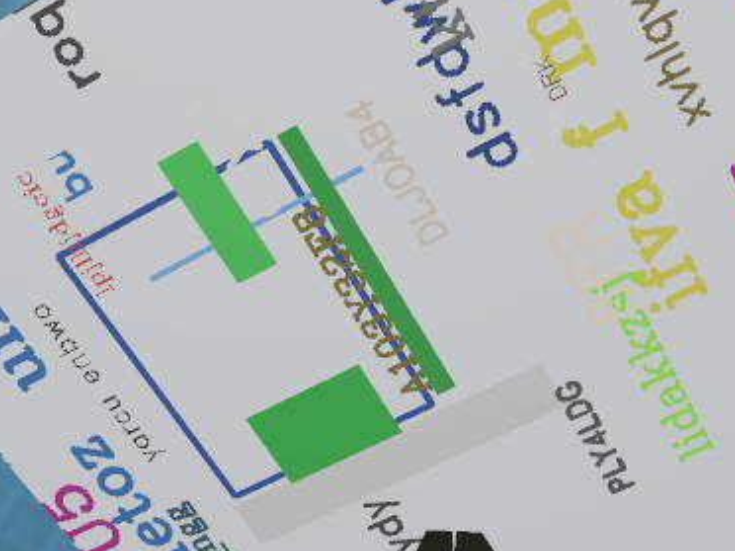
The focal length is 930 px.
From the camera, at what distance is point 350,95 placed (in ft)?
0.60

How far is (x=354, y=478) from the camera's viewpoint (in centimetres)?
22.0

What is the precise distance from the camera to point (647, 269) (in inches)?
7.65

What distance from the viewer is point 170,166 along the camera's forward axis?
19.0cm

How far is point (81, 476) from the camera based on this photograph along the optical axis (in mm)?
223

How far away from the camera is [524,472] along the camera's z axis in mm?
217

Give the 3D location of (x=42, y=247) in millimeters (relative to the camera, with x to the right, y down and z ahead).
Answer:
(-68, -6, 199)

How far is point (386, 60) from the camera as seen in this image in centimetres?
17.9

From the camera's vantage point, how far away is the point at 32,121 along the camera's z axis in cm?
18.7

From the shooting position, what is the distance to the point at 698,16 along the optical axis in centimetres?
17.2
